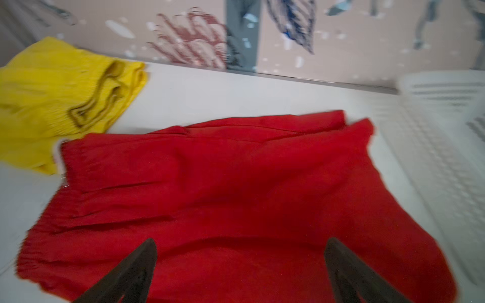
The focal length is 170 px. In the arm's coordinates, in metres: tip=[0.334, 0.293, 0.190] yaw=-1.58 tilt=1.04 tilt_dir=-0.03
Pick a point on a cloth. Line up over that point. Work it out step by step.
Cloth: at (240, 192)
Where the gripper would land: (234, 257)
Gap right in the picture ≈ 0.007 m
Gap up in the picture ≈ 0.084 m
Picture right, in the arm's axes = (cos(yaw), sin(yaw)) = (cos(-1.58), sin(-1.58)) = (-0.009, -1.000)
Picture up, in the arm's axes = (-sin(yaw), cos(yaw)) = (1.000, -0.009)
Move = gap right × picture right + gap up × picture up = 0.007 × (-0.009, -1.000) + 0.084 × (1.000, -0.009) = (0.084, -0.008) m
Target = tip + move = (0.334, 0.293) + (0.084, -0.008) = (0.418, 0.285) m
Length of the move = √(0.084² + (-0.008)²) = 0.084 m
Already lined up (within 0.02 m)? 0.084 ≥ 0.02, so no
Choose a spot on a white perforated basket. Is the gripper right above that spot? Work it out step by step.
White perforated basket: at (433, 131)
Where the gripper would land: (234, 257)
Gap right in the picture ≈ 0.296 m
Gap up in the picture ≈ 0.149 m
Picture right, in the arm's axes = (cos(yaw), sin(yaw)) = (cos(-1.58), sin(-1.58)) = (-0.009, -1.000)
Picture up, in the arm's axes = (-sin(yaw), cos(yaw)) = (1.000, -0.009)
Move = gap right × picture right + gap up × picture up = 0.296 × (-0.009, -1.000) + 0.149 × (1.000, -0.009) = (0.146, -0.297) m
Target = tip + move = (0.334, 0.293) + (0.146, -0.297) = (0.480, -0.004) m
Length of the move = √(0.146² + (-0.297)²) = 0.331 m
Lined up (within 0.02 m)? 0.331 ≥ 0.02, so no
